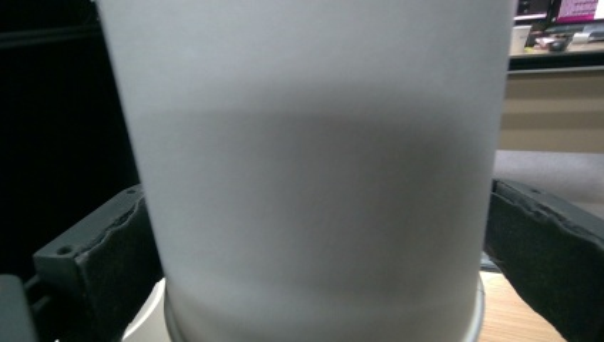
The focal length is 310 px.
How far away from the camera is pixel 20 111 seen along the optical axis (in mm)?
938

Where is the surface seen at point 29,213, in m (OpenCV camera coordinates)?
(-0.877, 0.137, 0.992)

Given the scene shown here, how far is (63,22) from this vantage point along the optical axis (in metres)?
1.023

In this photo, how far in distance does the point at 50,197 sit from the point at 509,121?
71.44 inches

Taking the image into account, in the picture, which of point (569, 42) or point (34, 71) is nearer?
point (34, 71)

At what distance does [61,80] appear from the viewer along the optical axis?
1033 millimetres

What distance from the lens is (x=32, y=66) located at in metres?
0.944

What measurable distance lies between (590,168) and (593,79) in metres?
0.553

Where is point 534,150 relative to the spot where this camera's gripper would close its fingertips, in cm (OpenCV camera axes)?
(103.2, -9.6, 125.5)

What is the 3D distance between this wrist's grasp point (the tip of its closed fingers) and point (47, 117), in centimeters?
124.7

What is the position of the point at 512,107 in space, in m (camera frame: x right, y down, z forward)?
(0.902, -0.269, 1.314)

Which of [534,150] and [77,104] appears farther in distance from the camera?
[534,150]

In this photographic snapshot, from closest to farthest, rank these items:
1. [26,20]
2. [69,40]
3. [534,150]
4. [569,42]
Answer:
[26,20] < [69,40] < [569,42] < [534,150]

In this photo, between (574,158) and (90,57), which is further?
(574,158)

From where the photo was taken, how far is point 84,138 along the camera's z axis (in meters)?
1.139

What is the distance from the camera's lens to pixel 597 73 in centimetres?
116.8

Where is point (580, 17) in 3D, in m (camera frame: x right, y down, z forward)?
(1.262, -0.690, 1.395)

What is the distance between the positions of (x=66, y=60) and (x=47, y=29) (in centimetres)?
9.8

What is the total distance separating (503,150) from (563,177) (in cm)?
38.6

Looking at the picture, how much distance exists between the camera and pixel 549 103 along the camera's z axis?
1265mm

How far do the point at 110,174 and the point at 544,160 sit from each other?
1.991 meters

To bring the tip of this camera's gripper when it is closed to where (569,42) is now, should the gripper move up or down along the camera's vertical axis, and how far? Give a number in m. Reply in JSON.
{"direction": "up", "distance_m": 0.511}

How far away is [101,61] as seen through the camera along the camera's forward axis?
3.783ft

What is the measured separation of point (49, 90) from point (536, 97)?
5.955 feet

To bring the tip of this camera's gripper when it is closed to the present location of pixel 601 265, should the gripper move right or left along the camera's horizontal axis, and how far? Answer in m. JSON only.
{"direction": "right", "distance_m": 0.048}

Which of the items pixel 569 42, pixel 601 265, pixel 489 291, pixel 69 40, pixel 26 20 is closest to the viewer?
pixel 601 265

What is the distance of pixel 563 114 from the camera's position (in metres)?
1.270
